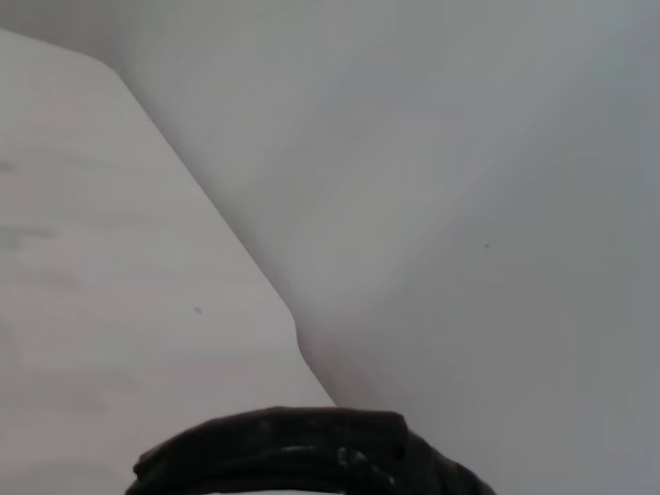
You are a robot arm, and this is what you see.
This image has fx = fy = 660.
Could you estimate how far the surface at (621, 386) is from the camera? [cm] No need to be exact. Around 39 cm
Work out how far the surface at (450, 400) is from the camera's viewpoint. [cm] No need to be exact. Around 46 cm
Compute the norm of the vector from the surface at (450, 400) to the surface at (389, 291). [cm] No need to be exact. Around 9 cm
Estimate the distance from the camera to the surface at (150, 338). [cm] No need to be exact. Around 43 cm
Pick the nearer of the surface at (105, 391) and the surface at (389, 291). The surface at (105, 391)
